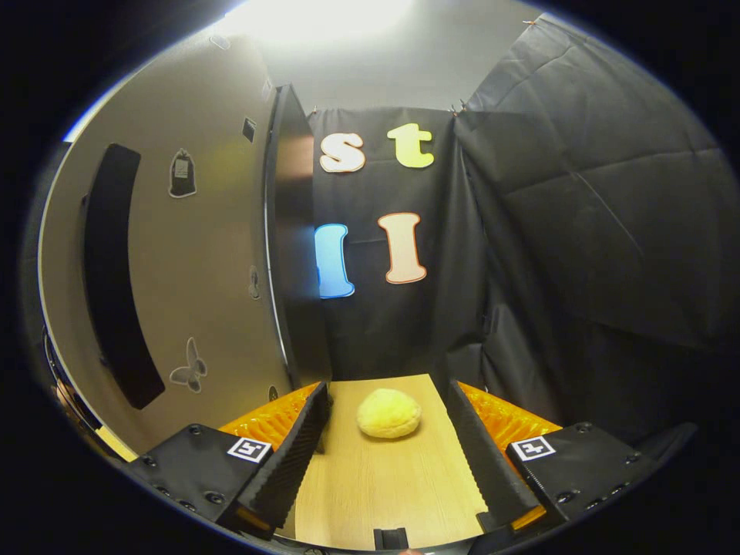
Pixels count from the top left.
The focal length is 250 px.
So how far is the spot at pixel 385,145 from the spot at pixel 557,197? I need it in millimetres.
~666mm
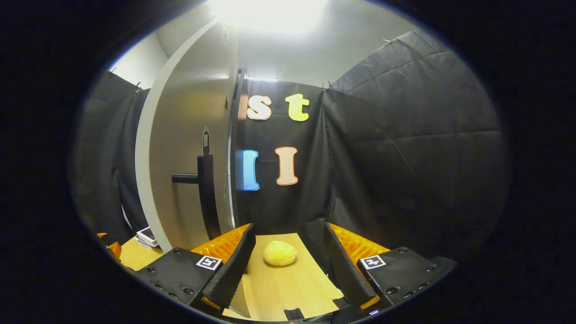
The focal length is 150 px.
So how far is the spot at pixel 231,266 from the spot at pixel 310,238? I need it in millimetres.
~953mm
